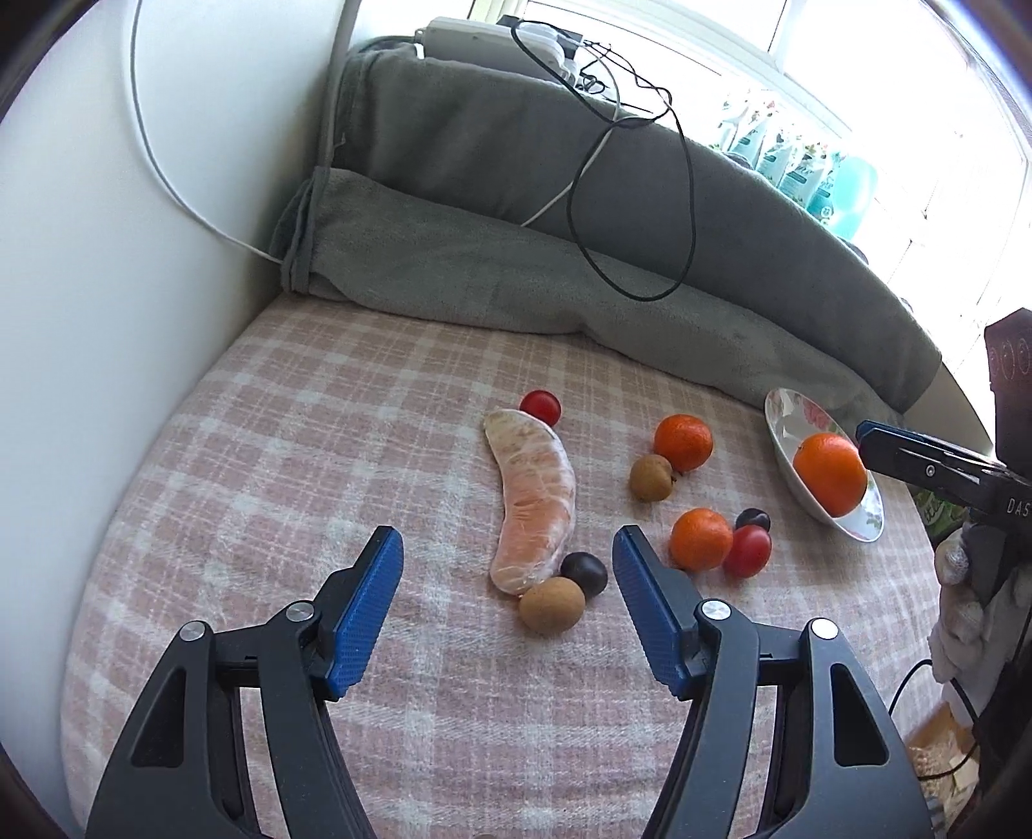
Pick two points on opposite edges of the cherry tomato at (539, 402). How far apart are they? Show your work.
Actual span ≈ 2.5 cm
Edges: (525, 395), (560, 414)
Span in pixels = √((560 - 525)² + (414 - 395)²) = 40 px
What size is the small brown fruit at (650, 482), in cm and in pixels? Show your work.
Actual span ≈ 2.8 cm
Edges: (650, 454), (650, 502)
Span in pixels = 502 - 454 = 48 px
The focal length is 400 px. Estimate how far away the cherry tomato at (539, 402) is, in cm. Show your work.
Depth = focal length · actual span / span in pixels = 400 · 2.5 / 40 = 25.0 cm
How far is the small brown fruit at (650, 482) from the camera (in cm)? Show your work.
Depth = focal length · actual span / span in pixels = 400 · 2.8 / 48 = 23.3 cm
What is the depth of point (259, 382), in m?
0.208
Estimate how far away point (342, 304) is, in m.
0.280
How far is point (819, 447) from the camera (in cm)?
24.3
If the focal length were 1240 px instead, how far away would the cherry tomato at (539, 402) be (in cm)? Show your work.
Depth = focal length · actual span / span in pixels = 1240 · 2.5 / 40 = 77.5 cm
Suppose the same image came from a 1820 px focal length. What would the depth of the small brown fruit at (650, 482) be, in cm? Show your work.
Depth = focal length · actual span / span in pixels = 1820 · 2.8 / 48 = 106.2 cm
